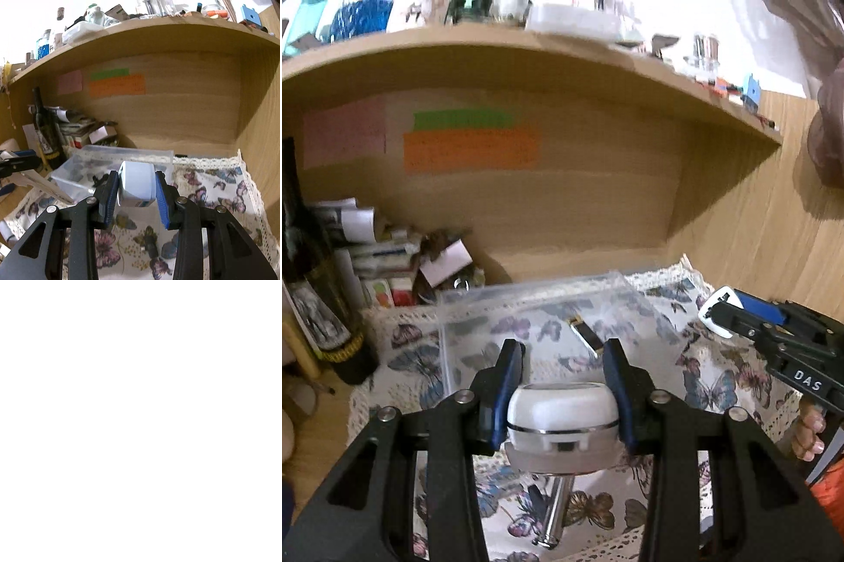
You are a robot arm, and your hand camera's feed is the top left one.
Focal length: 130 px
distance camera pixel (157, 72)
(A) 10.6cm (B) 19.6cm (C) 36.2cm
C
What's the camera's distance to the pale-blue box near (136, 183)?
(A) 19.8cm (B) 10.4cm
B
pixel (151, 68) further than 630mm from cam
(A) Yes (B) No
B
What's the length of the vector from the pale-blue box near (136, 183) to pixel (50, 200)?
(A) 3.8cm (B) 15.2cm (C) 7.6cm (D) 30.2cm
D
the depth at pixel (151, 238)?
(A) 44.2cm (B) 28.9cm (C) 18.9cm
C
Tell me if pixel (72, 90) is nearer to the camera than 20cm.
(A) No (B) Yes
A
